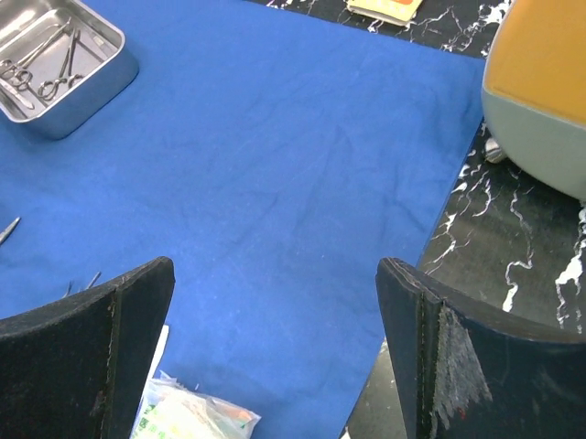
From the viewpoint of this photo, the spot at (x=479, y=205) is 326 mm away.
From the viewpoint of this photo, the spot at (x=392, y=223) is 323 mm away.
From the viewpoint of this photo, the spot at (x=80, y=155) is 411 mm away.
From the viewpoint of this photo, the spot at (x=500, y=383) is 64 mm away.
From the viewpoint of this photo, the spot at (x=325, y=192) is 345 mm away.
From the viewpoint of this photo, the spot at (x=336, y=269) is 314 mm away.
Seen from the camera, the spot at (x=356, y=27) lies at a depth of 428 mm.
